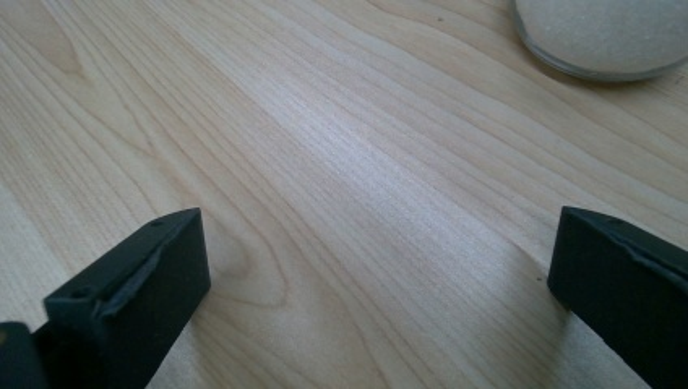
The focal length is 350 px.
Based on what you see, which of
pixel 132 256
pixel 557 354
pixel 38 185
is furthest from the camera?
pixel 38 185

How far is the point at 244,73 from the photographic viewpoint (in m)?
0.162

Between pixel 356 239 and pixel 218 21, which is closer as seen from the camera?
pixel 356 239

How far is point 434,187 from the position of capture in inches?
5.19

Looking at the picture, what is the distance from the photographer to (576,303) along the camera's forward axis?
8.3cm

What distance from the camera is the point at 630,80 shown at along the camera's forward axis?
0.138m

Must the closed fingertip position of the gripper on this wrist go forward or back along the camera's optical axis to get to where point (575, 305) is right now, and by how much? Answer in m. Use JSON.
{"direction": "back", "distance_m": 0.029}

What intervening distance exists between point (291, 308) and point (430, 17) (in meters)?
0.147

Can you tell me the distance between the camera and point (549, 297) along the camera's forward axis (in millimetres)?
112

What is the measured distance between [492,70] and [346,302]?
11.6cm

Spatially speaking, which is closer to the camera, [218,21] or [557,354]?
[557,354]

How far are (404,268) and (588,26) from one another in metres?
0.121

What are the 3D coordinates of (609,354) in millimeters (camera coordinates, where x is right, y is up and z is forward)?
(68, -41, 90)

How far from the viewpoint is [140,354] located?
0.064 metres

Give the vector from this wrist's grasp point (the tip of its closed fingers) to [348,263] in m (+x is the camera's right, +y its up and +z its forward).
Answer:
(-0.007, -0.017, 0.010)

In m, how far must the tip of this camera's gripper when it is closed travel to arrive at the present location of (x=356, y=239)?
0.017

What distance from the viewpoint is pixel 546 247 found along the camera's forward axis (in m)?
0.120

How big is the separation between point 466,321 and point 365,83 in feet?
0.339

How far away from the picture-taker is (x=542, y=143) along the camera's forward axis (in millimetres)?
136

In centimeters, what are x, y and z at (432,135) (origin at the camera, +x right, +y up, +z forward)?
(3.6, 2.4, 14.1)

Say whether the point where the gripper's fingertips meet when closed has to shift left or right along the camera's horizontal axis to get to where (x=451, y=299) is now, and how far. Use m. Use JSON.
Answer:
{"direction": "right", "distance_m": 0.026}

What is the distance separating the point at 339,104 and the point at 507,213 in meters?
0.079

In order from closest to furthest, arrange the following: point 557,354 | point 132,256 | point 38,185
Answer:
point 132,256 → point 557,354 → point 38,185

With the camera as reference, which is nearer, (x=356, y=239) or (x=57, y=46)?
(x=356, y=239)

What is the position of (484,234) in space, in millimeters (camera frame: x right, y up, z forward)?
(49, -14, 123)

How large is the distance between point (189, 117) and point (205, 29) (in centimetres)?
5.5

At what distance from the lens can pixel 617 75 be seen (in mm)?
137
